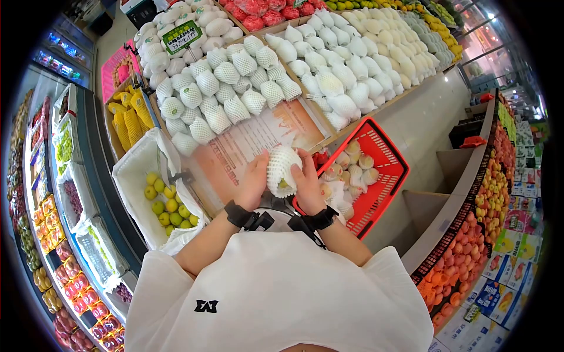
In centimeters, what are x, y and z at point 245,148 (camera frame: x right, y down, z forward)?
(-13.5, -12.3, 67.8)

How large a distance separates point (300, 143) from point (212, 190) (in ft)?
1.279

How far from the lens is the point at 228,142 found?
67.8 centimetres

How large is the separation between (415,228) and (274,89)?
6.616 ft

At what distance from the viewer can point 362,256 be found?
0.347 meters

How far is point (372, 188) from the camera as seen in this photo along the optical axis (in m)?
0.810

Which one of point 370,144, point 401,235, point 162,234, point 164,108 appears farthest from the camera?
point 401,235

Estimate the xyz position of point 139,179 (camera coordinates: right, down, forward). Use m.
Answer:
(-0.614, -0.005, 0.606)

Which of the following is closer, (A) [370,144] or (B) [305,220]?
(B) [305,220]

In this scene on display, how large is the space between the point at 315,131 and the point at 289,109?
0.141 metres

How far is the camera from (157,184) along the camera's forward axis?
2.271ft

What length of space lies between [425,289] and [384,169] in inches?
29.71

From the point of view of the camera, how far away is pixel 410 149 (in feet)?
5.322

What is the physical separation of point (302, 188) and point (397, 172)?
64.5 cm

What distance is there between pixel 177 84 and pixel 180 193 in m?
0.417

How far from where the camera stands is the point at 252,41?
551 millimetres

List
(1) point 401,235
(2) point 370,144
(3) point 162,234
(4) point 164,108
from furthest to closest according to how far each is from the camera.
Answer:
(1) point 401,235 > (2) point 370,144 > (3) point 162,234 > (4) point 164,108

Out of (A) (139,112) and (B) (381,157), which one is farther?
(B) (381,157)

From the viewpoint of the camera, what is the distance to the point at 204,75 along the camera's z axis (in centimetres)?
53.7

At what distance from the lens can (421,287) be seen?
0.655 metres

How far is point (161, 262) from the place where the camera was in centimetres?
22.8

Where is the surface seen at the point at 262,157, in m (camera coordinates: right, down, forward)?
(-0.034, -0.045, 0.348)

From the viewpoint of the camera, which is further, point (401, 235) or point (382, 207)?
point (401, 235)
